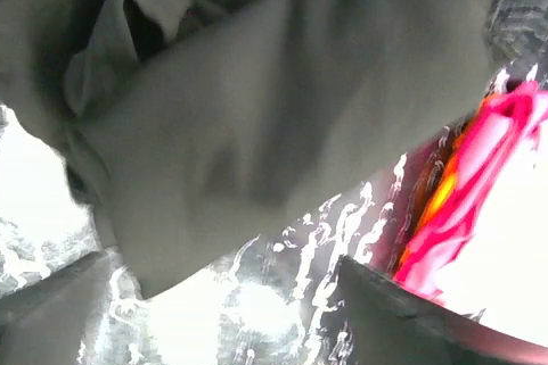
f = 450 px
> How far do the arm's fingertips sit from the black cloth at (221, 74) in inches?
3.1 inches
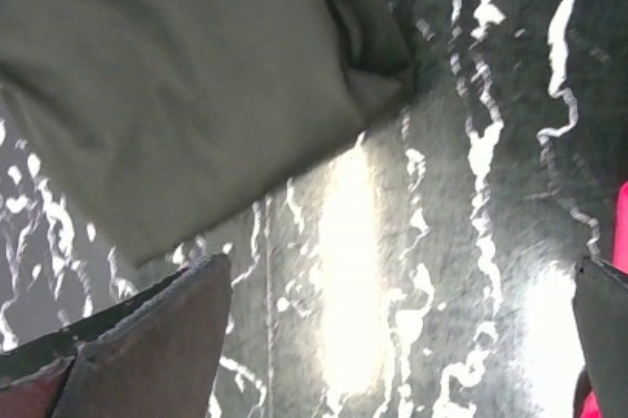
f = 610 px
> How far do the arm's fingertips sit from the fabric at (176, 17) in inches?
8.8 inches
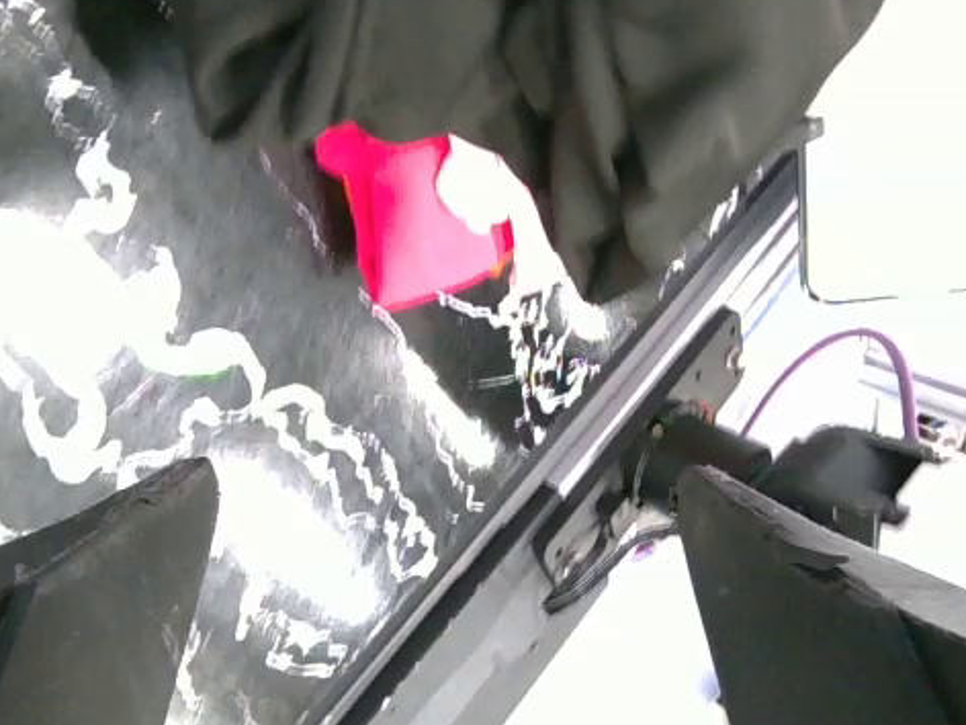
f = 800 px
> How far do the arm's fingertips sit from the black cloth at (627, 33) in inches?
4.7 inches
